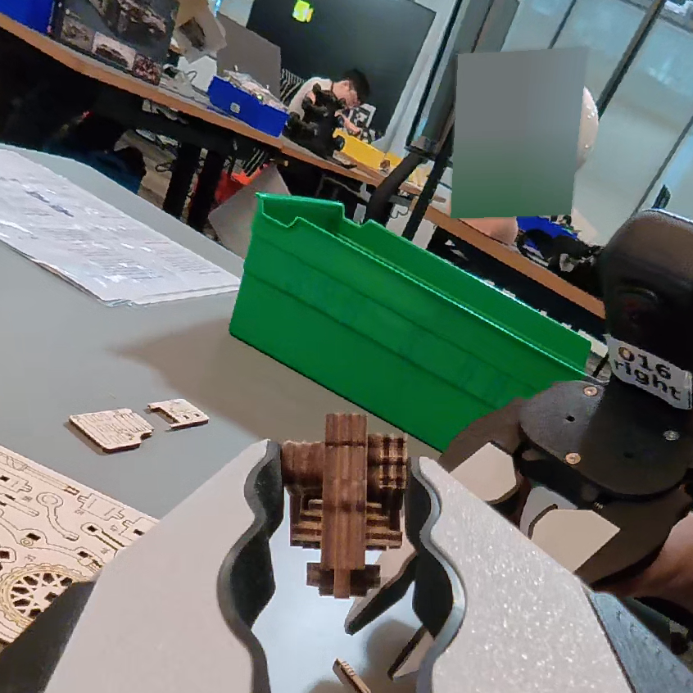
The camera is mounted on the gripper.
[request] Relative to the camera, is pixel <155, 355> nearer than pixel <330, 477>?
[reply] No.
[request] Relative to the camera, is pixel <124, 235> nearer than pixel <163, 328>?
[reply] No.
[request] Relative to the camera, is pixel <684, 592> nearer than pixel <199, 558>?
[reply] No.
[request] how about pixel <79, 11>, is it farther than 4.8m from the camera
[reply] No.
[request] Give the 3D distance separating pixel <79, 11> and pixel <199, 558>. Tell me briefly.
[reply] I'd say 2.584m.
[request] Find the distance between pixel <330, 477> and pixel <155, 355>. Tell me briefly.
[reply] My estimate is 0.323m.
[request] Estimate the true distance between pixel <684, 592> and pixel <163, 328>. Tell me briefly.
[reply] About 0.373m.
